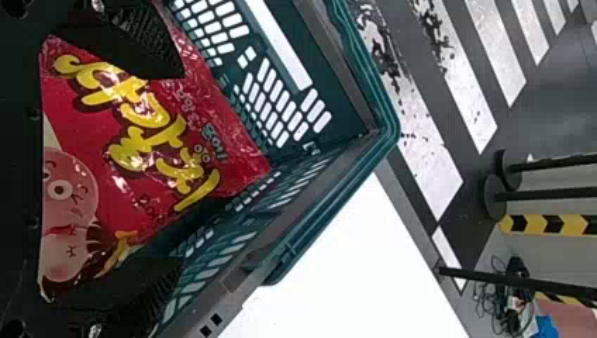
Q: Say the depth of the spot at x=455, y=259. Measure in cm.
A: 180.1 centimeters.
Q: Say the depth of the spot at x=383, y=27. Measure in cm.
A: 169.3 centimeters.
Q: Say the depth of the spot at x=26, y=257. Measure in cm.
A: 9.8 centimeters.
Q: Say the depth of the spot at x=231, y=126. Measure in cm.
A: 25.7 centimeters.
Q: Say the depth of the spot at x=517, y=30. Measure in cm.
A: 284.8 centimeters.
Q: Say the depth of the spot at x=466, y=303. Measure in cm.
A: 180.7 centimeters.
